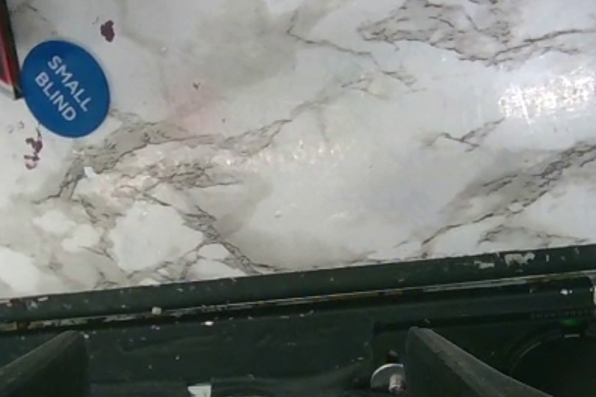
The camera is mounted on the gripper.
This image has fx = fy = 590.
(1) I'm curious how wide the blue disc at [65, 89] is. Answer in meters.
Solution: My estimate is 0.049 meters.
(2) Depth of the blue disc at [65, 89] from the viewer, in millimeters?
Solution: 304 millimeters from the camera.
